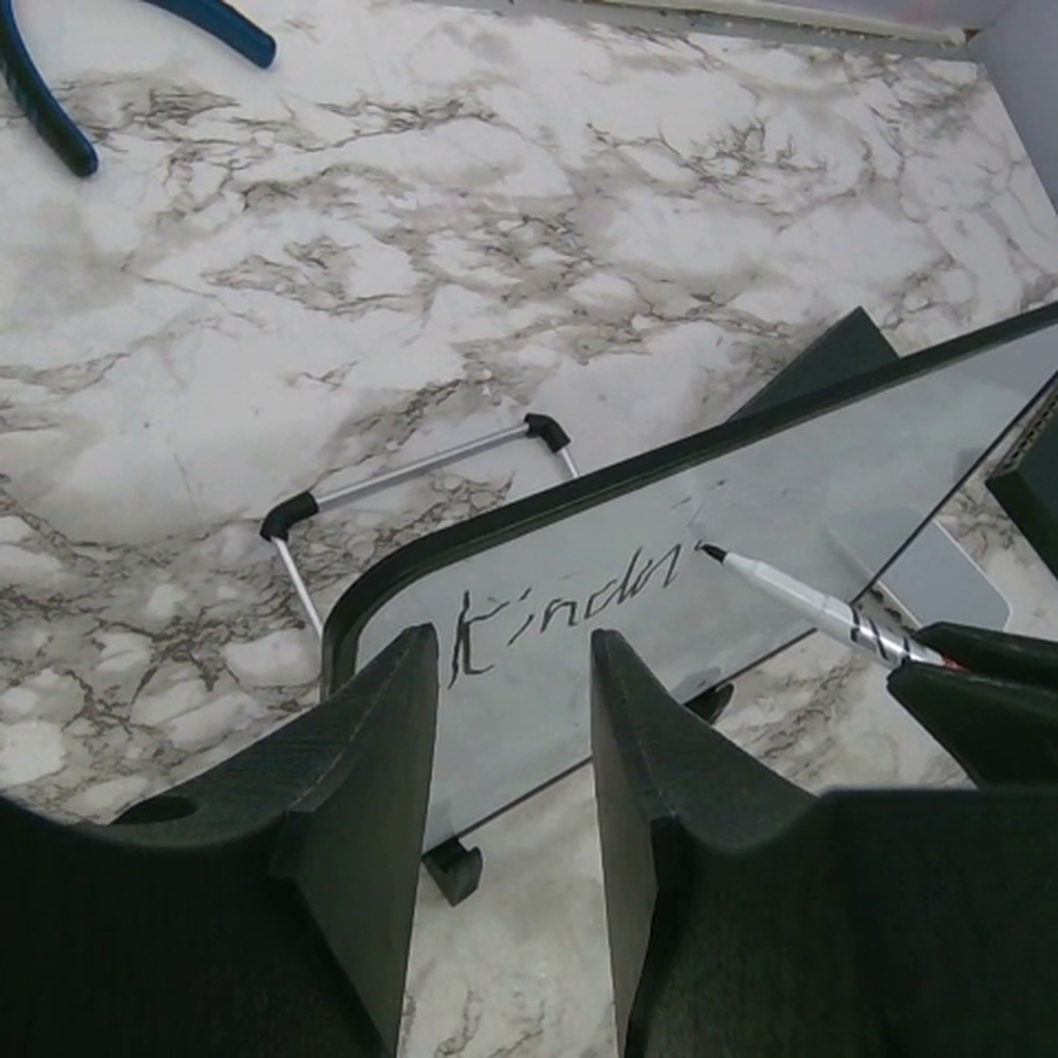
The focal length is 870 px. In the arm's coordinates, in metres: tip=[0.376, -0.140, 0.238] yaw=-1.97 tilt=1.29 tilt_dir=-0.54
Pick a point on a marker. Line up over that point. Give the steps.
Marker: pixel (832, 616)
Spot straight below the gripper: (291, 781)
Offset right in the image ≈ 0.108 m
Offset up in the image ≈ 0.029 m
Image right, in the arm's axes = (cos(yaw), sin(yaw)) = (cos(-1.97), sin(-1.97)) = (-0.389, -0.921)
Image up, in the arm's axes = (-sin(yaw), cos(yaw)) = (0.921, -0.389)
Move = offset right · image right + offset up · image up = 0.108 · (-0.389, -0.921) + 0.029 · (0.921, -0.389) = (-0.015, -0.111) m
Target = tip + move = (0.376, -0.140) + (-0.015, -0.111) = (0.361, -0.251) m
Length of the move = √((-0.015)² + (-0.111)²) = 0.112 m
Lined up before moving (within 0.02 m)? 0.112 ≥ 0.02, so no
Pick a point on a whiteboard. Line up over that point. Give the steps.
Whiteboard: pixel (516, 583)
Spot straight below the gripper: (291, 781)
Offset right in the image ≈ 0.015 m
Offset up in the image ≈ 0.025 m
Image right, in the arm's axes = (cos(yaw), sin(yaw)) = (cos(-1.97), sin(-1.97)) = (-0.389, -0.921)
Image up, in the arm's axes = (-sin(yaw), cos(yaw)) = (0.921, -0.389)
Move = offset right · image right + offset up · image up = 0.015 · (-0.389, -0.921) + 0.025 · (0.921, -0.389) = (0.017, -0.024) m
Target = tip + move = (0.376, -0.140) + (0.017, -0.024) = (0.393, -0.164) m
Length of the move = √(0.017² + (-0.024)²) = 0.029 m
Lined up before moving (within 0.02 m)? 0.029 ≥ 0.02, so no
